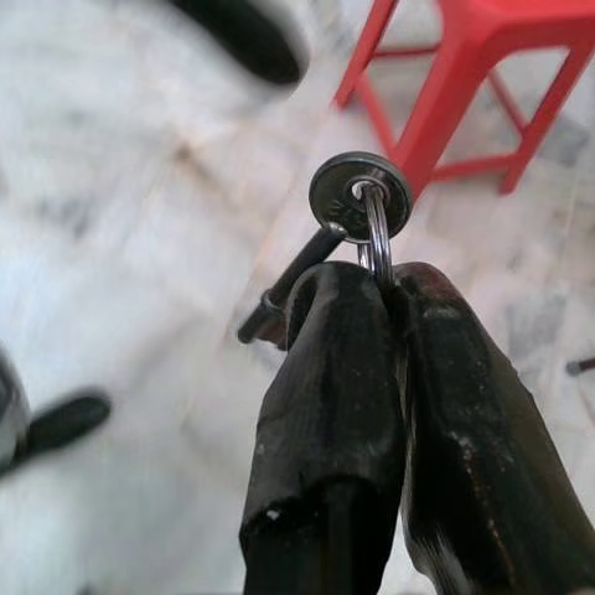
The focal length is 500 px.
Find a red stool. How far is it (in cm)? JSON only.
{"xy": [484, 30], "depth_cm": 67.4}
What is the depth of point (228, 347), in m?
0.818
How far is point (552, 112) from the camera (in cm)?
88.4
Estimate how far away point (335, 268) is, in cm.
8.1
